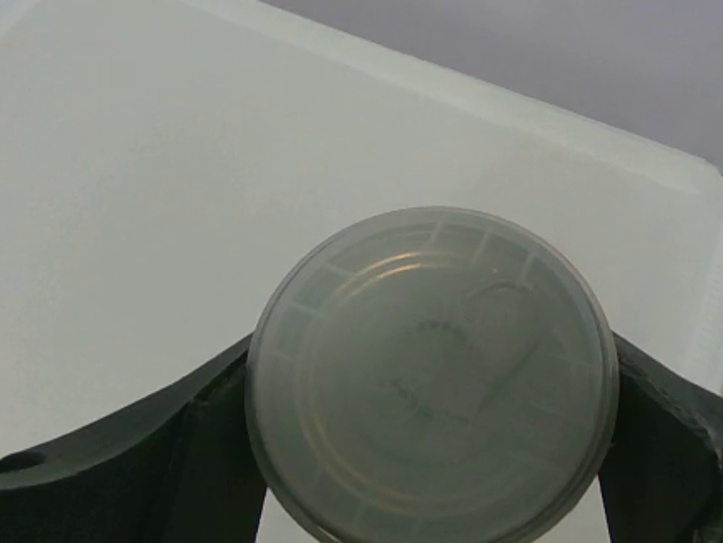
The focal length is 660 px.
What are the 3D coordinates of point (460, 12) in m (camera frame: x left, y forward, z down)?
(-0.071, 0.460, -0.185)

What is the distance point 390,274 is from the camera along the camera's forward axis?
119 millimetres

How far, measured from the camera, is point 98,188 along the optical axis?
314 millimetres

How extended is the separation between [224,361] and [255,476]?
2.1 centimetres

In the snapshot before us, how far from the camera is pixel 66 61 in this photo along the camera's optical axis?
1.145ft

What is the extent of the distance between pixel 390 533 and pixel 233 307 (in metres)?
0.189

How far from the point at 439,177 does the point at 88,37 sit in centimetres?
20.1

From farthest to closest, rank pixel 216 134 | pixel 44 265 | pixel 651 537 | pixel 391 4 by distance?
pixel 391 4
pixel 216 134
pixel 44 265
pixel 651 537

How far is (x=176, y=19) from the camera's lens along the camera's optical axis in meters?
0.359

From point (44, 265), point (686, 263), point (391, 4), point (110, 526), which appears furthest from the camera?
point (391, 4)

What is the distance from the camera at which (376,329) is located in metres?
0.116

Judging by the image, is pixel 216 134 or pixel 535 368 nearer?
pixel 535 368

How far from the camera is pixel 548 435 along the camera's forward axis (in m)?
0.105

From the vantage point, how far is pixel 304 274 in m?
0.122

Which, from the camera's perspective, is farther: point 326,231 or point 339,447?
point 326,231

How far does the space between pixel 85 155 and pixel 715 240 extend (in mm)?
292

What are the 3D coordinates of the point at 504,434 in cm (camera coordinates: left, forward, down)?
(-2.3, 10.6, 2.6)

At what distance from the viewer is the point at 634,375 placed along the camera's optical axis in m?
0.104

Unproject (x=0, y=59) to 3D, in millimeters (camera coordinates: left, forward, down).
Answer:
(181, 350, -107)

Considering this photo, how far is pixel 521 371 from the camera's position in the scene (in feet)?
0.357

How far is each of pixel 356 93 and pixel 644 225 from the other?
0.501 feet

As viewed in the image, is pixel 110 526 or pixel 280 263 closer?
pixel 110 526

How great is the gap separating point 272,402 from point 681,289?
0.709 feet
